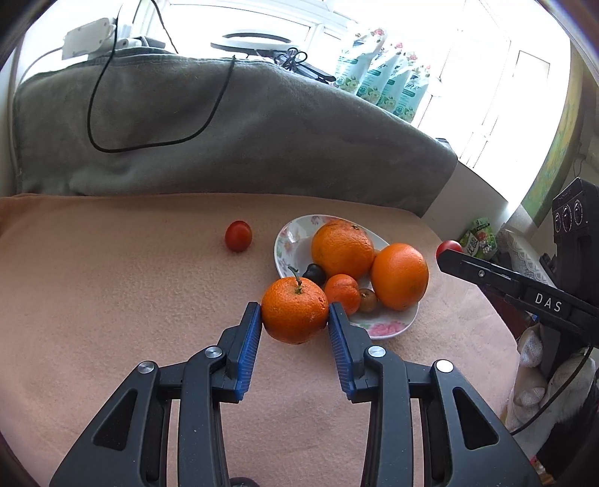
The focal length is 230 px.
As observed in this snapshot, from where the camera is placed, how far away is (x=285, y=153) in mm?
277

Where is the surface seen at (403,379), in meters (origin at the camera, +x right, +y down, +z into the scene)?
(0.035, 0.042, 0.060)

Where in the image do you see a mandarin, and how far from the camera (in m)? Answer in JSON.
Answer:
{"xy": [294, 312], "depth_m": 0.105}

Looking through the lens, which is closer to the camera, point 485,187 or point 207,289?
point 207,289

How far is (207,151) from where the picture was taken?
0.236 m

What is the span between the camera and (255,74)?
207mm

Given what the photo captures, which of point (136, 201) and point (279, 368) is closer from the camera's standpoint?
point (279, 368)

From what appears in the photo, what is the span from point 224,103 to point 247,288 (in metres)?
0.207

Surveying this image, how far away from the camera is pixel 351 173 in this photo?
35.0 centimetres

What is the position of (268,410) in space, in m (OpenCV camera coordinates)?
(-0.020, 0.118, 0.138)

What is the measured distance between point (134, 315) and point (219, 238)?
13.1cm

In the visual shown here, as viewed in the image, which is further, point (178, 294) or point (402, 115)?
point (402, 115)

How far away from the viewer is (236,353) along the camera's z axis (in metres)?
0.077

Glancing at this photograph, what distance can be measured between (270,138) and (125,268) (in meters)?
0.218

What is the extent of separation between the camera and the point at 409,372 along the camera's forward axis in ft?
0.221

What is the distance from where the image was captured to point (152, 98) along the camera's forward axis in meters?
0.172

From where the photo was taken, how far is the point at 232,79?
20.2cm

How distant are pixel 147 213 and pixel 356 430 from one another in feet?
1.041
